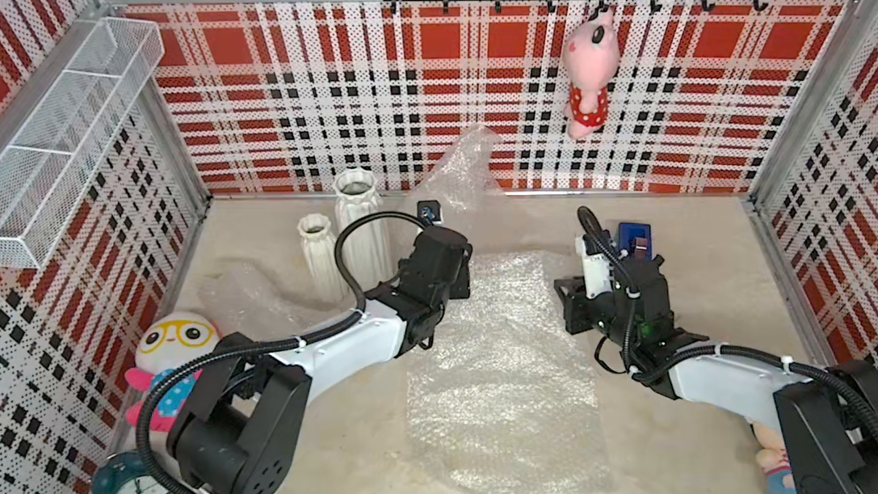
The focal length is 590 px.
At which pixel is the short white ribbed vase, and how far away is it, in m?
(317, 230), 0.960 m
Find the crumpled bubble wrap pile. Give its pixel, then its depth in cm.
(468, 190), 119.3 cm
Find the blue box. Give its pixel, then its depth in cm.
(639, 239), 107.2 cm
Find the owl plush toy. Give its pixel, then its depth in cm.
(177, 339), 93.1 cm
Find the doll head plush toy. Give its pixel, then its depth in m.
(771, 456), 0.821 m
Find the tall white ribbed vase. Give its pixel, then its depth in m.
(355, 187), 0.970 m
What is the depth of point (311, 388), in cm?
50.4
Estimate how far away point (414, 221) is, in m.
0.817
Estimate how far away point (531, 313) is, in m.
0.978
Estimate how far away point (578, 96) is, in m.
0.988
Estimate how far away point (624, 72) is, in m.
1.074
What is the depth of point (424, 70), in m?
1.057
